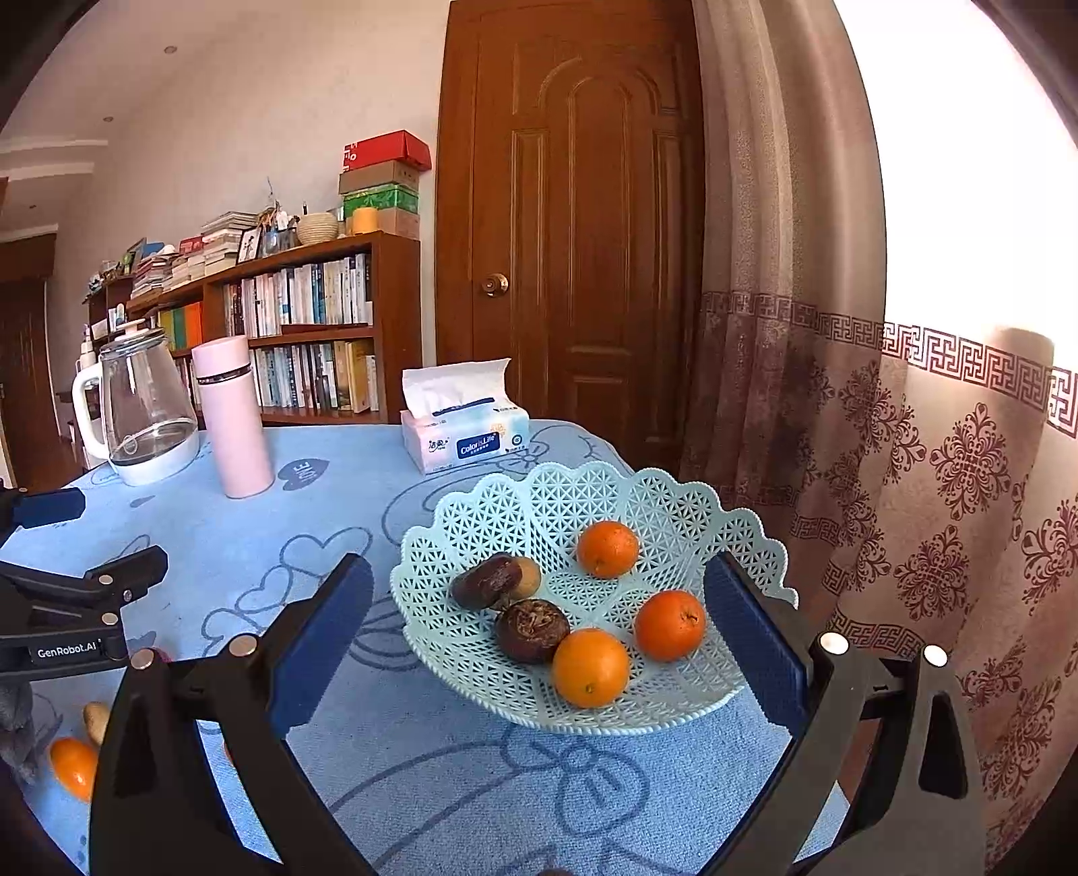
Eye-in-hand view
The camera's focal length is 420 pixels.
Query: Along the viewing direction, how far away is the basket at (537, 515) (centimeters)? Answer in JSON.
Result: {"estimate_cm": 30}
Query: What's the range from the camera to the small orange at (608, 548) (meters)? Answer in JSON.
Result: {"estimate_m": 0.25}
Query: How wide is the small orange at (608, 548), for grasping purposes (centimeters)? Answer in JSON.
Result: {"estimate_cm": 4}
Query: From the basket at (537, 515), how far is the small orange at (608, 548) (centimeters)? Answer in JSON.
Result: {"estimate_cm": 7}
